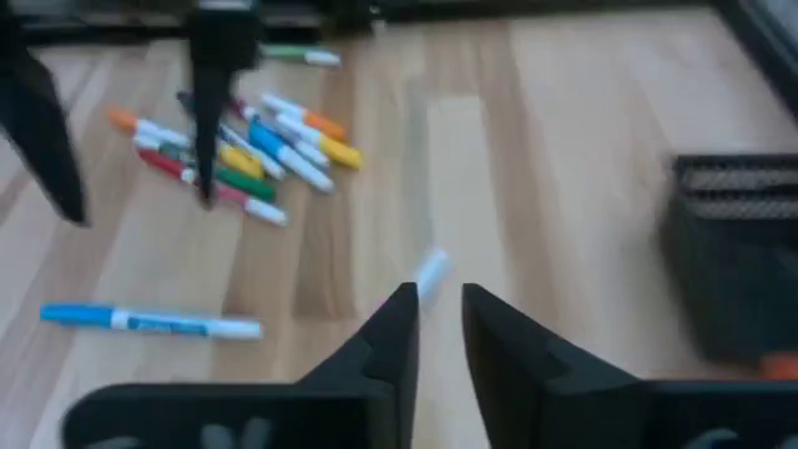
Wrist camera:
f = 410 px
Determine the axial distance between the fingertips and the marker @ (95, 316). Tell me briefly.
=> Estimated 0.102 m.
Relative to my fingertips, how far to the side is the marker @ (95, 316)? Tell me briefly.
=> Around 0.187 m left.
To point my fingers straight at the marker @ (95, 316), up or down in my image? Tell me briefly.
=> Down, toward the marker @ (95, 316).
